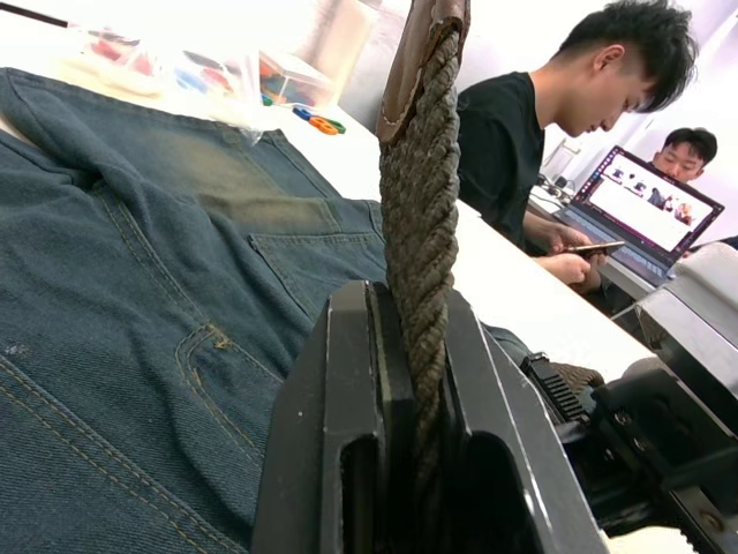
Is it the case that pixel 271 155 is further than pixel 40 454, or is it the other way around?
pixel 271 155

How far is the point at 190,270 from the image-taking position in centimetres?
26.3

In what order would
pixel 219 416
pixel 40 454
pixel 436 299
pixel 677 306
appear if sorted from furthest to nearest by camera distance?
pixel 219 416 → pixel 40 454 → pixel 677 306 → pixel 436 299

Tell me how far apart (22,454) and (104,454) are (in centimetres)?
2.5

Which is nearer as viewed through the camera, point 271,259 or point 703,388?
point 703,388

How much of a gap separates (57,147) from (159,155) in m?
0.088

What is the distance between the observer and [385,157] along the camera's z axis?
8.7cm

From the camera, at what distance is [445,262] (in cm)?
6.5

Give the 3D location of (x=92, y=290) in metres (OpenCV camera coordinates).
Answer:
(-0.136, 0.009, 0.226)

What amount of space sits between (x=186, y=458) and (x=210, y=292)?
0.105m

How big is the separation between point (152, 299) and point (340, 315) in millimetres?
197

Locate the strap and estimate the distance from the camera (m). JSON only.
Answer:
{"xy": [418, 230], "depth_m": 0.069}

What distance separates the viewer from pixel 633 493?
154 mm

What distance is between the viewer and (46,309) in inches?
8.08

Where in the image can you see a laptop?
(650,195)

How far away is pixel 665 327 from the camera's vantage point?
0.126 meters

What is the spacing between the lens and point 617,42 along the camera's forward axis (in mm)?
854

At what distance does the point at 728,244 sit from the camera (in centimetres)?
12.7

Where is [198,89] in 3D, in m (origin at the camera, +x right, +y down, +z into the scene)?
(-0.169, -0.186, 0.462)
